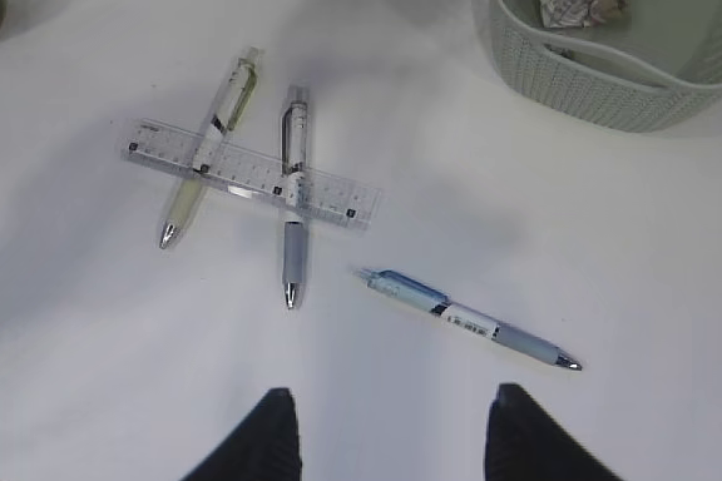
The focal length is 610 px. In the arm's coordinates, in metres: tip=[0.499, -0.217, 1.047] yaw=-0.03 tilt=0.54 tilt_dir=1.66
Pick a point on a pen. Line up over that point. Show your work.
Pen: at (392, 284)
Where the gripper would land: (407, 359)
Gap right in the picture: about -0.008 m
Gap up in the picture: about 0.046 m
Picture right, in the arm's axes = (cos(yaw), sin(yaw)) = (cos(-0.03), sin(-0.03)) = (1.000, -0.030)
Picture up, in the arm's axes = (-sin(yaw), cos(yaw)) = (0.030, 1.000)
Move = gap right * picture right + gap up * picture up = -0.008 * (1.000, -0.030) + 0.046 * (0.030, 1.000) = (-0.007, 0.046) m
Target = tip + move = (0.499, -0.217) + (-0.007, 0.046) = (0.492, -0.171) m
Length of the move = sqrt((-0.007)^2 + 0.046^2) = 0.047 m
Lined up already (within 0.02 m)? 0.047 >= 0.02, so no
